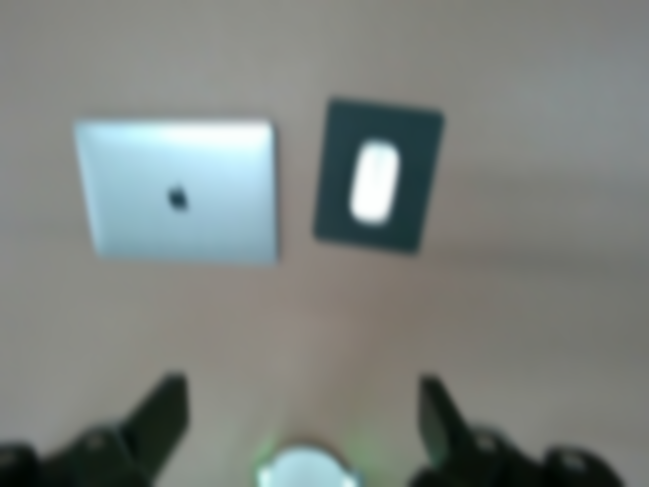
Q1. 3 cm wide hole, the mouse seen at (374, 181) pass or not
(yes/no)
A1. No.

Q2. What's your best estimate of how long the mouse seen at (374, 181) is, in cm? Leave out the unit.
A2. 11.2

